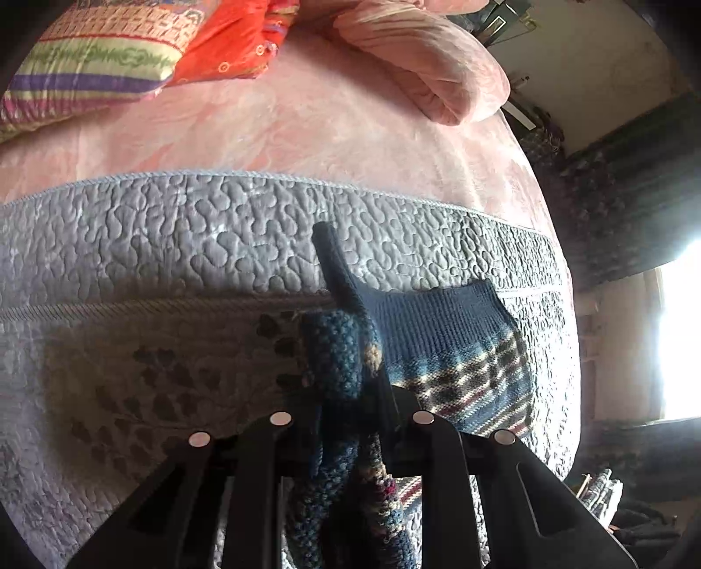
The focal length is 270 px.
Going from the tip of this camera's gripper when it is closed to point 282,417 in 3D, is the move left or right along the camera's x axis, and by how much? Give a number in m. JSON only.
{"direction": "left", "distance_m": 0.022}

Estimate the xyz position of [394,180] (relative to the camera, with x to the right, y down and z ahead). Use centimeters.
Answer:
(6.8, -18.4, 38.8)

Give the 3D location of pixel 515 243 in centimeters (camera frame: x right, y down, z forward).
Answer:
(37.7, -12.7, 52.3)

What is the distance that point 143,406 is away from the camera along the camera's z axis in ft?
0.591

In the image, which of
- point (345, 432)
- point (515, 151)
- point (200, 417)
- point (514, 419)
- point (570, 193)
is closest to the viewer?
point (345, 432)

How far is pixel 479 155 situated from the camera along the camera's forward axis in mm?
553

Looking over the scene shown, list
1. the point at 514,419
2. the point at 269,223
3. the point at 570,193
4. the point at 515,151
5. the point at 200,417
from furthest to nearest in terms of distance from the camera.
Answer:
the point at 570,193
the point at 515,151
the point at 514,419
the point at 269,223
the point at 200,417

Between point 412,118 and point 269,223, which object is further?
point 412,118

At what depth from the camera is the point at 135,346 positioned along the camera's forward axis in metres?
0.192

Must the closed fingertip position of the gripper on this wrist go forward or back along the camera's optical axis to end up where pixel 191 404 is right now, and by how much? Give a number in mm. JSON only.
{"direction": "forward", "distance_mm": 74}

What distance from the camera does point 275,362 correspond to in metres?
0.252

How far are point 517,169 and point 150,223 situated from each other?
3.096 ft

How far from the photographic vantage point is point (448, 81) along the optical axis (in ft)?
1.255

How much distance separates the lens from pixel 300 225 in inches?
11.68

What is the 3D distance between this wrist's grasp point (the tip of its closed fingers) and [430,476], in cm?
8.0

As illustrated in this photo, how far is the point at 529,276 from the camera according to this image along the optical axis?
520mm

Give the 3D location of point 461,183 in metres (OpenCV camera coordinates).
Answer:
(0.222, -0.232, 0.473)

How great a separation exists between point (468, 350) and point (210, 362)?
1.048 ft

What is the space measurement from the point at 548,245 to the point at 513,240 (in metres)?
0.249

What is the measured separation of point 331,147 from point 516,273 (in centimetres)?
43.6

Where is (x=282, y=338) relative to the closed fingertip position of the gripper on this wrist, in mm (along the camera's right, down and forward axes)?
(-68, 5, 130)

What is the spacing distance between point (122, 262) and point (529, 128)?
6.664 feet

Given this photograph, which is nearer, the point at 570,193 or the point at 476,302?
the point at 476,302

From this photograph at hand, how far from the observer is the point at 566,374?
56.0cm

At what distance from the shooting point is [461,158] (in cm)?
50.2

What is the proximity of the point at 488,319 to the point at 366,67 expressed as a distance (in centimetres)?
59.7
